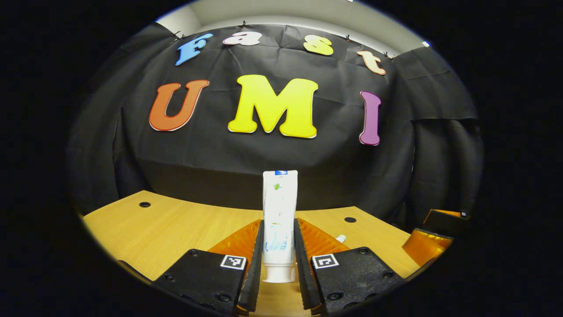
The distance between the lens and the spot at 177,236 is 10.0 inches.
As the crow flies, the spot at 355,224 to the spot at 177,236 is 23.3 inches.
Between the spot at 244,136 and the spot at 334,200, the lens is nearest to the spot at 244,136.
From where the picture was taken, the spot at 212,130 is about 18.8 inches away.
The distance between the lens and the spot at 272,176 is 5.5 inches.
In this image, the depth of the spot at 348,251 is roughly 2.4 inches.
